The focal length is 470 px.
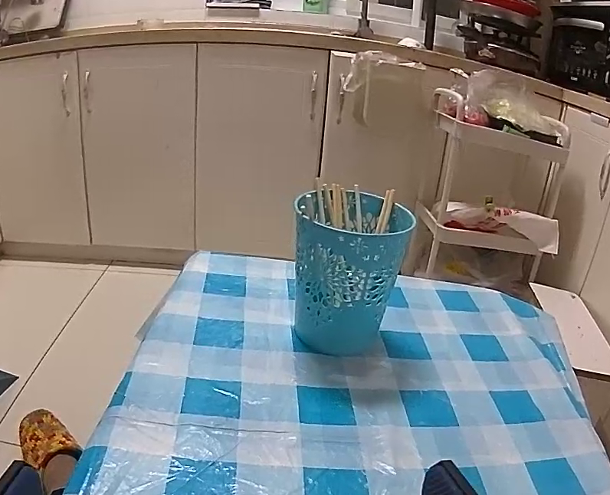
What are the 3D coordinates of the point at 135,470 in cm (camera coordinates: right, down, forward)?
(-13.8, 18.2, 33.9)

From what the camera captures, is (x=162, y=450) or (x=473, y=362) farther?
(x=473, y=362)

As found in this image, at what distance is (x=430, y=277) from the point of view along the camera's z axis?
4.251 feet

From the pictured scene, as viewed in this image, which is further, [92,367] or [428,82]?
[428,82]

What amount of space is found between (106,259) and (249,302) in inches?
44.10

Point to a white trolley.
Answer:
(494,195)

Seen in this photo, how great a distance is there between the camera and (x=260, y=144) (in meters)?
1.39

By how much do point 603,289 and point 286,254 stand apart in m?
0.99

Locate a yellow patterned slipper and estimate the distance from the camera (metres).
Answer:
[47, 437], 0.724 metres

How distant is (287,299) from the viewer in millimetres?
630

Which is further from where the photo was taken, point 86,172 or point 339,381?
point 86,172

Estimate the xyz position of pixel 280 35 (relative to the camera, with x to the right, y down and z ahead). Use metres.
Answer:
(-0.051, -0.614, 1.267)

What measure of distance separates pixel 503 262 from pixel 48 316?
138.7 centimetres

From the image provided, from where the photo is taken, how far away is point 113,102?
132.1cm

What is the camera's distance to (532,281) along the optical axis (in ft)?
4.29

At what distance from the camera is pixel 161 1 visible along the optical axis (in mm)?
1671

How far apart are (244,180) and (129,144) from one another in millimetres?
377

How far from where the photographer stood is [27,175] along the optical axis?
55.05 inches

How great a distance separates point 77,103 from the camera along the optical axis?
4.313 feet
